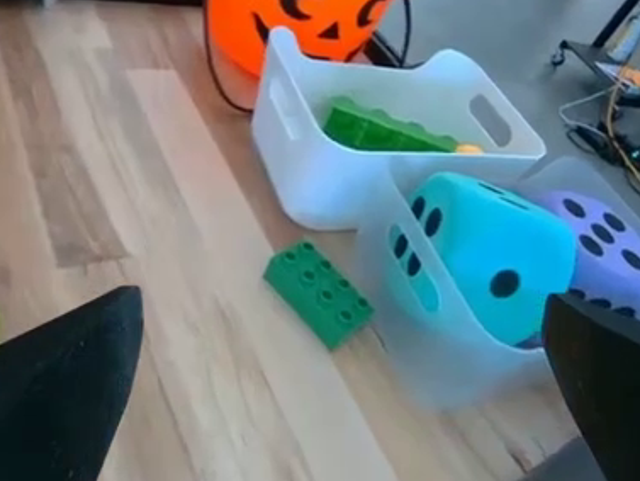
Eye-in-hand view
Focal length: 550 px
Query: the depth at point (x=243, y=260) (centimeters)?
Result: The camera sees point (x=243, y=260) at a depth of 35.1 cm.
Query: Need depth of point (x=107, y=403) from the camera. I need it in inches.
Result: Point (x=107, y=403) appears at a camera distance of 3.6 in.
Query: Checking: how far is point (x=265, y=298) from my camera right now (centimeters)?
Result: The distance from the camera to point (x=265, y=298) is 33.8 cm.
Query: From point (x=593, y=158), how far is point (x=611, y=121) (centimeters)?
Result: Measured in 3D, the distance from point (x=593, y=158) to point (x=611, y=121) is 45.9 cm.
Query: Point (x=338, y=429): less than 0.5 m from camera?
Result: yes
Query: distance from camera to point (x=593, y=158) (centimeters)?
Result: Point (x=593, y=158) is at a depth of 256.9 cm.
